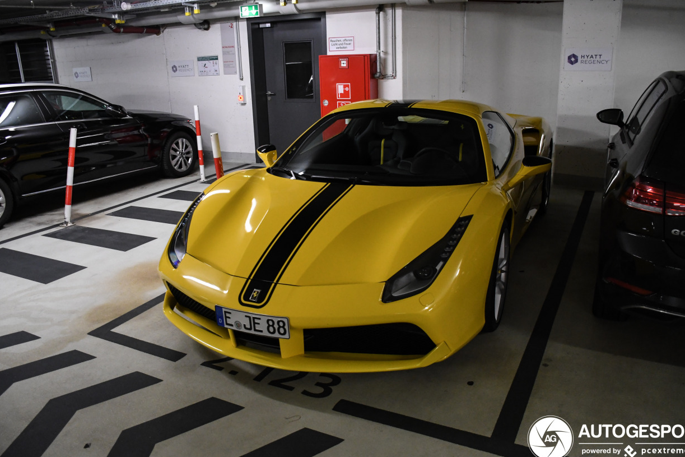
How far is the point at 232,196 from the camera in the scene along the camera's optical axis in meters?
3.24

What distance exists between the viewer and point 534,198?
4.35 m

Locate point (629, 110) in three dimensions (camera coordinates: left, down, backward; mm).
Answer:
(-3868, -1586, -7056)

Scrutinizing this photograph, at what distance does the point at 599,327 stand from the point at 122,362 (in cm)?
279

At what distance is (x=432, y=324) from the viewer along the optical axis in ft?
7.54

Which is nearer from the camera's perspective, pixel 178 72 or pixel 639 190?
pixel 639 190

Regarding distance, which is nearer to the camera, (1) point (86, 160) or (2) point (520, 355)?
(2) point (520, 355)

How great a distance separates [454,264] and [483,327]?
627 mm

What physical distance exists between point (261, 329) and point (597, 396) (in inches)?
64.1

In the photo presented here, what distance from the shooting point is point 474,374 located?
2.72m

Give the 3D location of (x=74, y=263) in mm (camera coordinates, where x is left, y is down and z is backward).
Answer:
(2312, 299, -4527)

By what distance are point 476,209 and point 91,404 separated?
2169 millimetres

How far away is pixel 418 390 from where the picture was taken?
2600mm

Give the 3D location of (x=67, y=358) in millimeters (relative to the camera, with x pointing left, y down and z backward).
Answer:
(1572, 743, -3004)

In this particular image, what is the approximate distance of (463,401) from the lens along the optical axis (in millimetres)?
2508

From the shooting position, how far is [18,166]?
5664mm

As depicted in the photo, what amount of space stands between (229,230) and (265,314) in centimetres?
72

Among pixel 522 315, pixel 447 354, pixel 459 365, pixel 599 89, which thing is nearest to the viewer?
pixel 447 354

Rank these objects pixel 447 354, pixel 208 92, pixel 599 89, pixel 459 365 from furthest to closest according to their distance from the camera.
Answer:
pixel 208 92 → pixel 599 89 → pixel 459 365 → pixel 447 354

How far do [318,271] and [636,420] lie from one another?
157 cm

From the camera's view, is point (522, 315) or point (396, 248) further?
point (522, 315)

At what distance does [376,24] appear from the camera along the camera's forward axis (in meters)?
7.12

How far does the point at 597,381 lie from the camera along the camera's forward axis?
2621 millimetres
